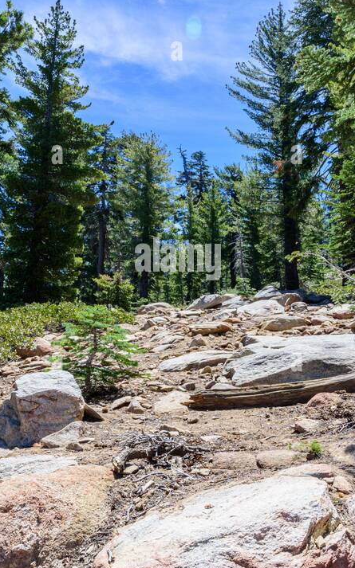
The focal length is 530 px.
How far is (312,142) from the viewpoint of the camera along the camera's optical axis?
22379 mm

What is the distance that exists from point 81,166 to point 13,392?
50.9 feet

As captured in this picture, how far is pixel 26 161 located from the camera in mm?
20142

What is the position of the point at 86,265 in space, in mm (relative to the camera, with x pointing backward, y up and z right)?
(-39321, 1344, -6700)

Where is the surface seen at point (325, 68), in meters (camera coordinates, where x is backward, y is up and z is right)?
(-5.00, 1.99, 1.37)

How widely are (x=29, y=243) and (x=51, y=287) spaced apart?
184 centimetres

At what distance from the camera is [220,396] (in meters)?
6.21

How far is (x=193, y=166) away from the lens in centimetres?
5721

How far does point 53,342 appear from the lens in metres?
7.93

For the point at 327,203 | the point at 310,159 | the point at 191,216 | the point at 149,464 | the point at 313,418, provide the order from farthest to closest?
the point at 191,216 > the point at 310,159 > the point at 327,203 > the point at 313,418 > the point at 149,464

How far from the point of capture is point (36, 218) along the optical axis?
777 inches

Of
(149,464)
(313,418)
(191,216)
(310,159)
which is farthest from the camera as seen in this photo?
(191,216)

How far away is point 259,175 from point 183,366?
17.0 meters

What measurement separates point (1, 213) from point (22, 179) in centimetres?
160

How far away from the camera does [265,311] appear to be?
1215 cm

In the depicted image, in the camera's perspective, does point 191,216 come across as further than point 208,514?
Yes

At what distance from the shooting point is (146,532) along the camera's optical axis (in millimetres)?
3098

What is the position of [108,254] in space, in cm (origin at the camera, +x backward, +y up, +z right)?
(-3834, 211, -493)

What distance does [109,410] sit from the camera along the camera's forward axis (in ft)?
20.8

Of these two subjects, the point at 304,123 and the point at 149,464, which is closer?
the point at 149,464

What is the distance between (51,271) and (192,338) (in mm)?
11668

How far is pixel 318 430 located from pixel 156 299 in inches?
1349
